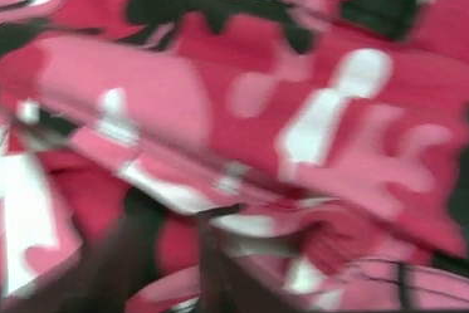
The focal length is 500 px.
[request] Suppose you drive the end effector forward by 4 centimetres. Would you still come up short of the trousers at pixel (341, 44)?
[reply] Yes.
[request] Can you see if the trousers at pixel (341, 44) is left of the fingertips?
[reply] No.
